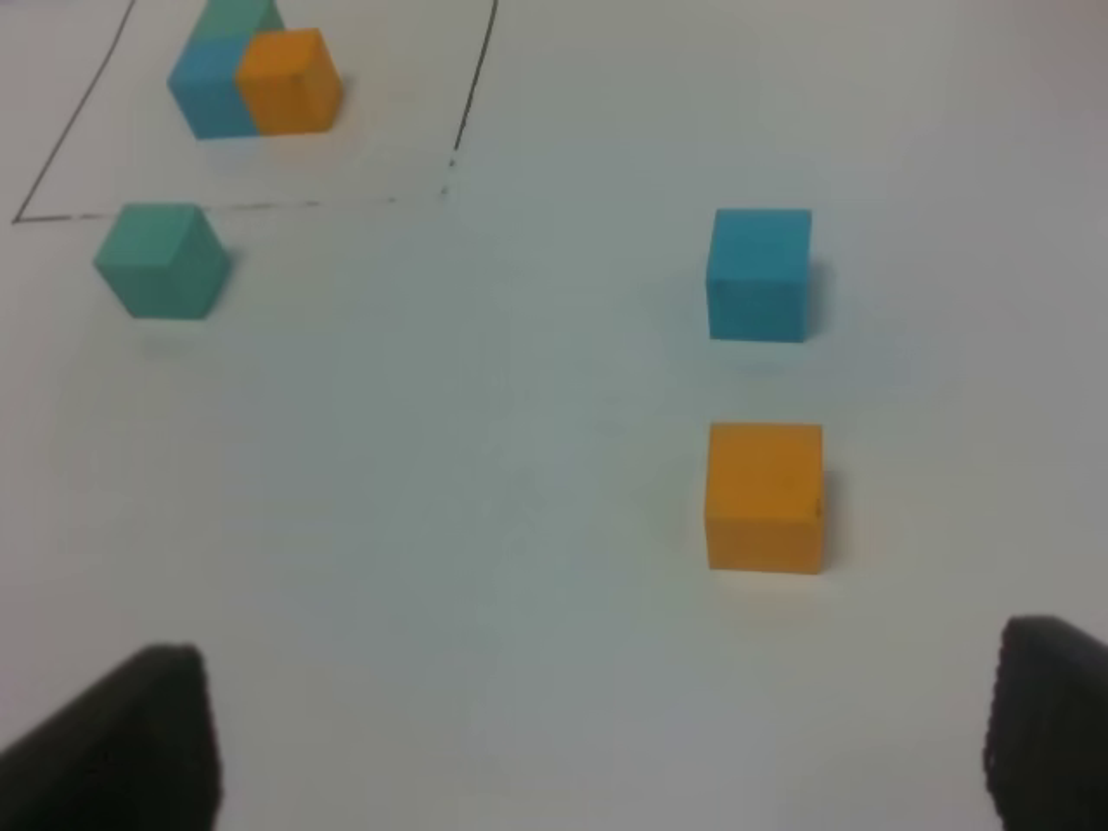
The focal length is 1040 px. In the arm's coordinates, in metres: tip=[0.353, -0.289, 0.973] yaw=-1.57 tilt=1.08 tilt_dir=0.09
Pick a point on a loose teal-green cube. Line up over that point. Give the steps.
Loose teal-green cube: pixel (161, 260)
Where the gripper would land: below the picture
Gap right in the picture ≈ -0.207 m
Gap up in the picture ≈ 0.297 m
Picture right, in the arm's axes = (cos(yaw), sin(yaw)) = (cos(-1.57), sin(-1.57)) = (0.001, -1.000)
Picture up, in the arm's axes = (-sin(yaw), cos(yaw)) = (1.000, 0.001)
Move = gap right · picture right + gap up · picture up = -0.207 · (0.001, -1.000) + 0.297 · (1.000, 0.001) = (0.297, 0.207) m
Target = tip + move = (0.353, -0.289) + (0.297, 0.207) = (0.650, -0.082) m
Length of the move = √(0.297² + 0.207²) = 0.362 m
Already lined up (within 0.02 m)? 0.362 ≥ 0.02, so no
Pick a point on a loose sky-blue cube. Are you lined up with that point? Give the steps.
Loose sky-blue cube: pixel (760, 276)
Where the gripper would land: below the picture
Gap right in the picture ≈ 0.048 m
Gap up in the picture ≈ 0.249 m
Picture right, in the arm's axes = (cos(yaw), sin(yaw)) = (cos(-1.57), sin(-1.57)) = (0.001, -1.000)
Picture up, in the arm's axes = (-sin(yaw), cos(yaw)) = (1.000, 0.001)
Move = gap right · picture right + gap up · picture up = 0.048 · (0.001, -1.000) + 0.249 · (1.000, 0.001) = (0.249, -0.048) m
Target = tip + move = (0.353, -0.289) + (0.249, -0.048) = (0.602, -0.337) m
Length of the move = √(0.249² + (-0.048)²) = 0.254 m
Lined up (within 0.02 m)? 0.254 ≥ 0.02, so no
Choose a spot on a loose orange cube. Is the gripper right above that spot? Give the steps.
Loose orange cube: pixel (762, 496)
Where the gripper would land: below the picture
Gap right in the picture ≈ 0.036 m
Gap up in the picture ≈ 0.151 m
Picture right, in the arm's axes = (cos(yaw), sin(yaw)) = (cos(-1.57), sin(-1.57)) = (0.001, -1.000)
Picture up, in the arm's axes = (-sin(yaw), cos(yaw)) = (1.000, 0.001)
Move = gap right · picture right + gap up · picture up = 0.036 · (0.001, -1.000) + 0.151 · (1.000, 0.001) = (0.151, -0.036) m
Target = tip + move = (0.353, -0.289) + (0.151, -0.036) = (0.504, -0.325) m
Length of the move = √(0.151² + (-0.036)²) = 0.155 m
Lined up (within 0.02 m)? 0.155 ≥ 0.02, so no
